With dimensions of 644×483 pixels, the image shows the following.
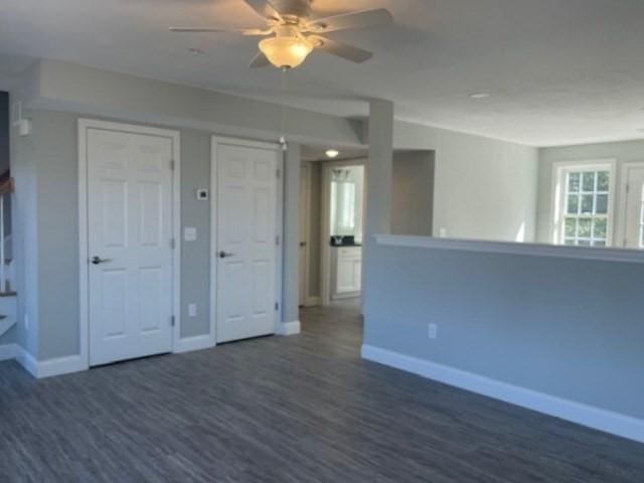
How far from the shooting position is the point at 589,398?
3.40 m

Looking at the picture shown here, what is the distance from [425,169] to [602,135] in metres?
2.42

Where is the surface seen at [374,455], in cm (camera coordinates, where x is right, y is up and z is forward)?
(30, -123, 292)

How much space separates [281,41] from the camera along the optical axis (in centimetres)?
245

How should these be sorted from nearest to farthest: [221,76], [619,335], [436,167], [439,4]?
[439,4] < [619,335] < [221,76] < [436,167]

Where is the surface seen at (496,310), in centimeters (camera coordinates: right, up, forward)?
(133, -52, 387)

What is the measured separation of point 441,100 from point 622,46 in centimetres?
182

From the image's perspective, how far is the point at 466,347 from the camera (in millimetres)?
4078

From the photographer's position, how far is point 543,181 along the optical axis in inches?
316

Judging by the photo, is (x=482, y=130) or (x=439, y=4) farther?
(x=482, y=130)

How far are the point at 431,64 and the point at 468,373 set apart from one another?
2.40m

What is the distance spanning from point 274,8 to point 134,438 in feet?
8.43

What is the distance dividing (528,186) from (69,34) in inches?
268

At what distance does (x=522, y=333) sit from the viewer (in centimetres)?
372

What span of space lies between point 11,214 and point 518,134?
237 inches

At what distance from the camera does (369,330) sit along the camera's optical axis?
15.9 ft

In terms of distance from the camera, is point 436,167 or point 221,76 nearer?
point 221,76

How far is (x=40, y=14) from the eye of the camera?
283 cm

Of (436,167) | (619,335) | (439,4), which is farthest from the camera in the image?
(436,167)

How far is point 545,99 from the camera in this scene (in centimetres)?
471

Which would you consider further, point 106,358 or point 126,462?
point 106,358

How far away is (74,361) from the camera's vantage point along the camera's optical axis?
4.28 metres

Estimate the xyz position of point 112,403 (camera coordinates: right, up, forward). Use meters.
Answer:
(-1.50, -1.16, 3.64)
